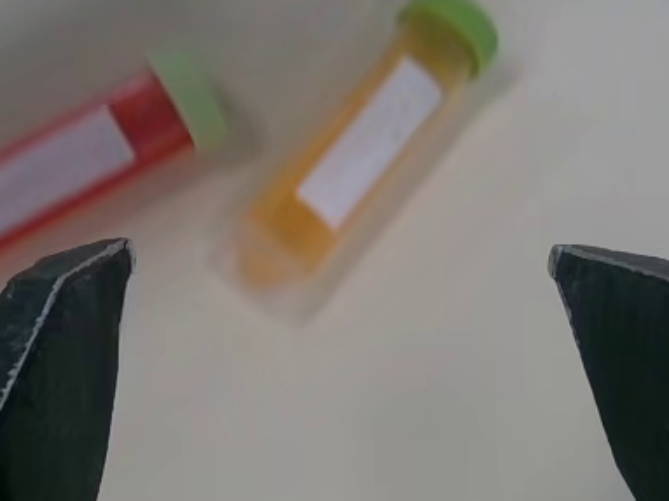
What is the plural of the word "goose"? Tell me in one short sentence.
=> The plural of "goose" is "geese".
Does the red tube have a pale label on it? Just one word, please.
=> Yes
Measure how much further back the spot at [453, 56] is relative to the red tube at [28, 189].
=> 0.033 m
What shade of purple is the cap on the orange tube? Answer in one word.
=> Green
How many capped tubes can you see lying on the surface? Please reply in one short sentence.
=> There are two capped tubes.
